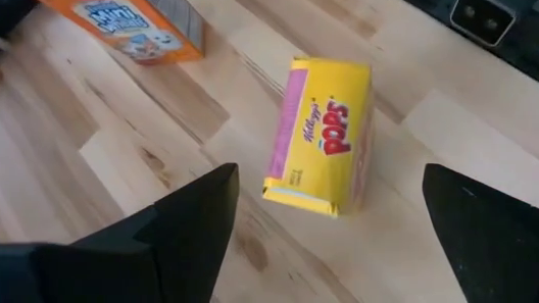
Need the left-right offset of the yellow cereal box @ (320, 134) wrt the fingertips. (Unit: centimetres) Return JSON. Count right as positive.
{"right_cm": -0.4}
Estimate how much forward motion is left before the fingertips draw even with the yellow cereal box @ (320, 134). (Unit: centimetres) Return JSON.
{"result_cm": 4.4}
